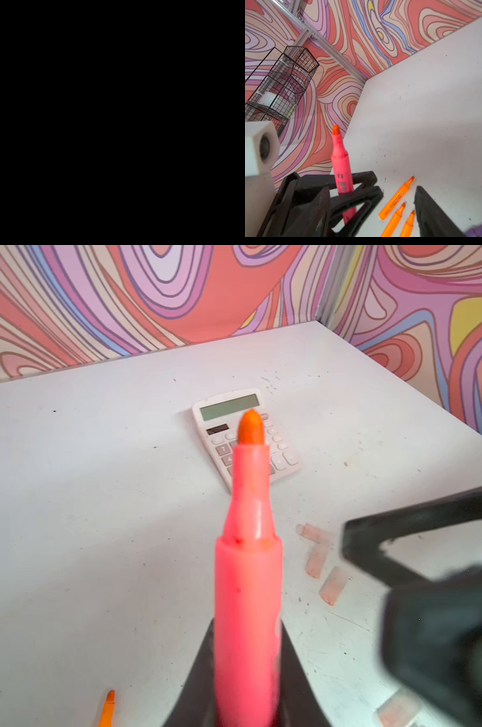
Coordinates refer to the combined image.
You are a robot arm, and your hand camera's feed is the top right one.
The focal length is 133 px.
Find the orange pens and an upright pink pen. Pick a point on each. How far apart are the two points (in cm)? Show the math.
Orange pens: pixel (395, 200), depth ≈ 29.7 cm
Upright pink pen: pixel (340, 164), depth ≈ 11.1 cm
Difference in the image plane ≈ 15.8 cm
Depth difference = 29.7 - 11.1 = 18.6 cm
Distance = √(difference in the image plane² + depth difference²) = √(15.8² + 18.6²) = 24.4 cm
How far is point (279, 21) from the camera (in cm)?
59.2
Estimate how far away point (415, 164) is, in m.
0.32
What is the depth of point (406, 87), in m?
0.48
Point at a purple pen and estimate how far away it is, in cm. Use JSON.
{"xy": [481, 228], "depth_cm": 18.8}
